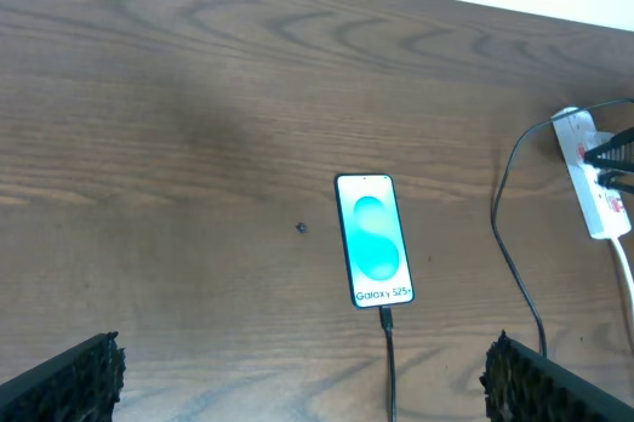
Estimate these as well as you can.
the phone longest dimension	0.158 m.
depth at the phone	0.472 m.
